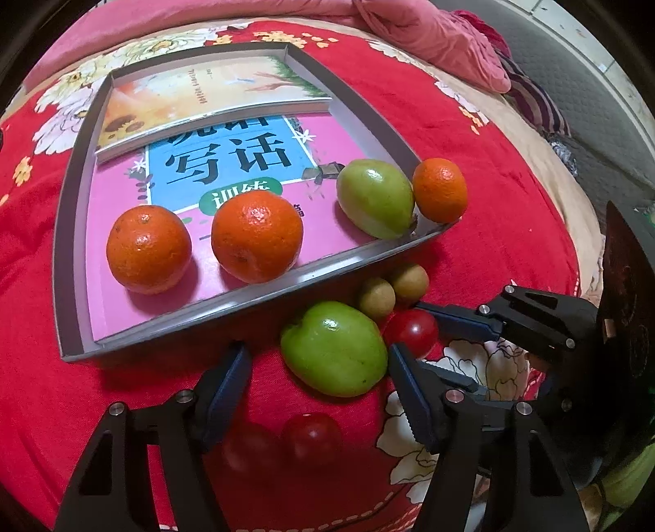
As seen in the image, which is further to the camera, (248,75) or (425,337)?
(248,75)

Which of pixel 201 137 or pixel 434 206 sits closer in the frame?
pixel 434 206

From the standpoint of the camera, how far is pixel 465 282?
0.533 ft

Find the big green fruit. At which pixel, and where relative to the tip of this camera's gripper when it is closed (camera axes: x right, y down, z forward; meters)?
(336, 348), offset (0.006, -0.005, -0.024)

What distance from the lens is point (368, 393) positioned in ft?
0.402

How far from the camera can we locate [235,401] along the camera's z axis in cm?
8.7

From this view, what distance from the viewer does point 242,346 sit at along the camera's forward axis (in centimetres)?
10.4

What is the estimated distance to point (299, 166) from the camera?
0.158 m

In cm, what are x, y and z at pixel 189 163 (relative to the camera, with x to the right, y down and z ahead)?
(-8.7, -7.6, 13.6)

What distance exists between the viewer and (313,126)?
0.181m

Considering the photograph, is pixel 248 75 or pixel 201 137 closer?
pixel 201 137

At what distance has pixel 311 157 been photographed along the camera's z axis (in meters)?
0.165

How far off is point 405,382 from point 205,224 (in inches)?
4.93

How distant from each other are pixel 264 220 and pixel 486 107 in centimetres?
63.0

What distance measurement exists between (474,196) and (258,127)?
204 millimetres

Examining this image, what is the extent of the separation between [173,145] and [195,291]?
4.49 inches

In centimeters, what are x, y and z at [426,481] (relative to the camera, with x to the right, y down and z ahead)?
(6.6, 12.8, 11.3)

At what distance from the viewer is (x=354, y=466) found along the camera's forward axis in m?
0.106
